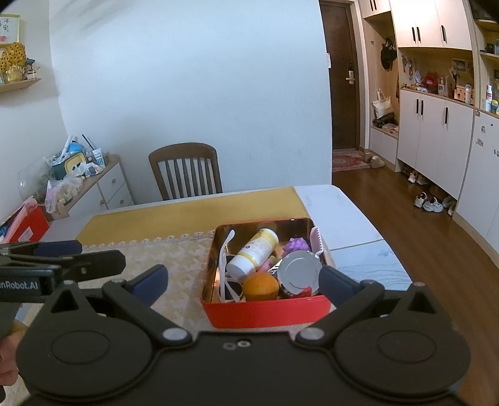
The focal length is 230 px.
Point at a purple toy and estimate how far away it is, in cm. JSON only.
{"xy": [298, 245], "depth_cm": 37.5}
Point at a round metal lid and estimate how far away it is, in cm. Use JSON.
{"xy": [299, 270], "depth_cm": 33.4}
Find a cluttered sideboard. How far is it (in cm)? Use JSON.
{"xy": [87, 181], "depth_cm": 98.1}
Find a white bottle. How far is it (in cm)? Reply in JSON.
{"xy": [253, 254], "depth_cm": 37.6}
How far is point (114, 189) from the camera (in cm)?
116.5
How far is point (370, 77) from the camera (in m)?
2.240
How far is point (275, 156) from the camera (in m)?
1.331
